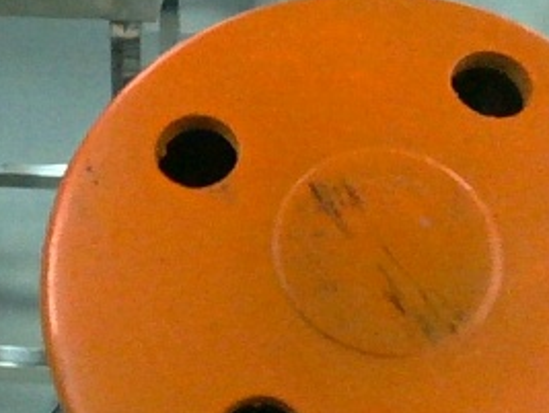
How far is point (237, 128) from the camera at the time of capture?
0.077m

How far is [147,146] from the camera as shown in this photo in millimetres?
75

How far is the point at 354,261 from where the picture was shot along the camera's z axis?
3.10 inches

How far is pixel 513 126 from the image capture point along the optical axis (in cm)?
8.0

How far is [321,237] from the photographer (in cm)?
7.9

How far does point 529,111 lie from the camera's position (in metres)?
0.080

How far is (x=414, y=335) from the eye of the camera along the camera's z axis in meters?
0.078

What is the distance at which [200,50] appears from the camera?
0.075m
